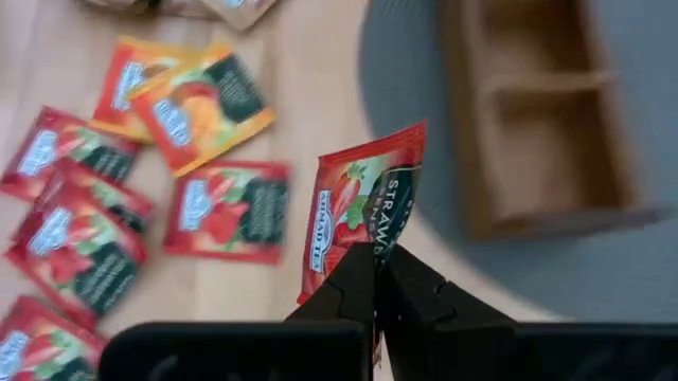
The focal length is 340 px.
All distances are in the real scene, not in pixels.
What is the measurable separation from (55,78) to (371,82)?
0.229m

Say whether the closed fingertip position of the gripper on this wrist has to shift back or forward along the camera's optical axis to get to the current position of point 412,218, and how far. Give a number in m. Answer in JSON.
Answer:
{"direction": "forward", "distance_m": 0.112}

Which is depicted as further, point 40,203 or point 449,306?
point 40,203

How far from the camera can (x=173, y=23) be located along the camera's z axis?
0.843 feet

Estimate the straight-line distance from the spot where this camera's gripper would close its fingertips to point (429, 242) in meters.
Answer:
0.118

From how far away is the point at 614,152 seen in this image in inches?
6.91

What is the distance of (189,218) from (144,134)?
0.065m

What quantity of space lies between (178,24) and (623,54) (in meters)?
0.331

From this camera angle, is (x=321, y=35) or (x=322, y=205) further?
(x=321, y=35)

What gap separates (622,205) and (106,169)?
11.80 inches

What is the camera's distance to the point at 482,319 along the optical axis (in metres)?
0.059

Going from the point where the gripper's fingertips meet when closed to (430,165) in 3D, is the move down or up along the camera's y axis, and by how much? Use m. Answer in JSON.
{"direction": "up", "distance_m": 0.036}

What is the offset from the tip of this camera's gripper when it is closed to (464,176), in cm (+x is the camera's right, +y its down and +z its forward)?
(6.3, -2.8, 9.5)

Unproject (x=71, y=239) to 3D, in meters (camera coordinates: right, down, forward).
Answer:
(-0.164, 0.029, 0.208)

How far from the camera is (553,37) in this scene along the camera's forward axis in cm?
21.8

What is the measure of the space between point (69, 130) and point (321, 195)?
207 millimetres

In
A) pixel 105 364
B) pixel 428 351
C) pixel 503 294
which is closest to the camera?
pixel 105 364

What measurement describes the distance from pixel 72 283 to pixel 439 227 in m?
0.225

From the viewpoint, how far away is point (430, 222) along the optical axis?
0.220 metres

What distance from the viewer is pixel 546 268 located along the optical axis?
213mm

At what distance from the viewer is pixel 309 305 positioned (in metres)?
0.065

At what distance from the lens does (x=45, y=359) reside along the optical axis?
192 mm

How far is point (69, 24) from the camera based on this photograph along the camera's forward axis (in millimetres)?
259

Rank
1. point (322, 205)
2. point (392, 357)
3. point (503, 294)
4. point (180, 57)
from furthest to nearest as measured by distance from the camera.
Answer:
point (180, 57)
point (503, 294)
point (322, 205)
point (392, 357)

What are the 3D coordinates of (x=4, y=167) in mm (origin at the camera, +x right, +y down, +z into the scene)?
(-226, -17, 230)

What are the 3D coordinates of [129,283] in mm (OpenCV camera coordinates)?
(-128, 55, 208)

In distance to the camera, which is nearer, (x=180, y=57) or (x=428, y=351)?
(x=428, y=351)
